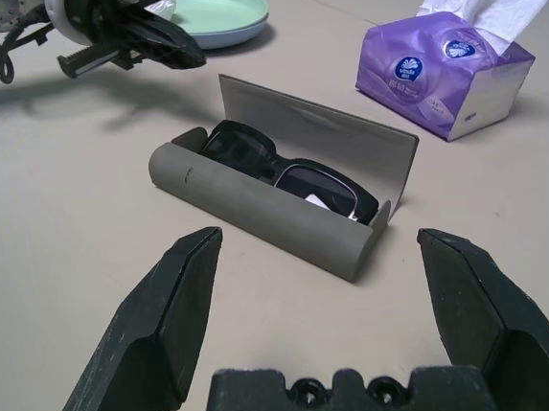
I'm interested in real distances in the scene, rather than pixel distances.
From the point at (130, 34), how far is the point at (72, 344)?

22.1 cm

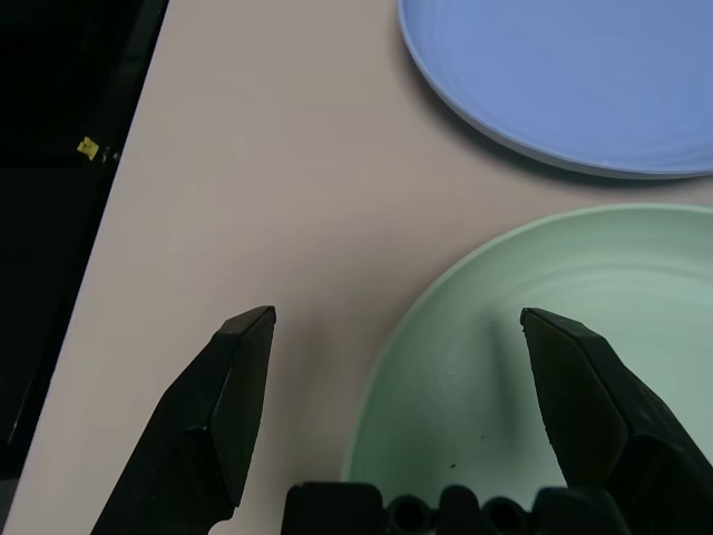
From the point at (208, 426), how far is the point at (84, 44)?

28.1 cm

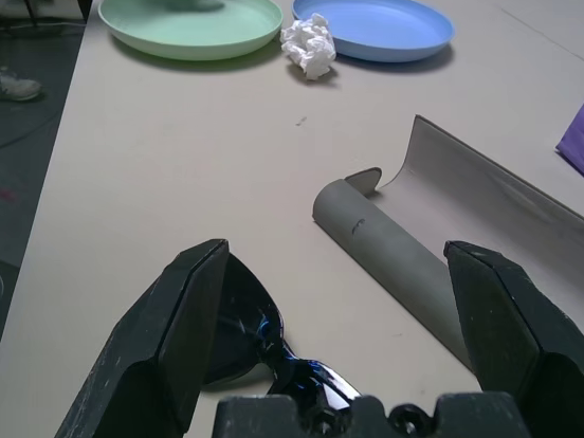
From the point at (376, 109), how far is the point at (338, 165)?

9.7 cm

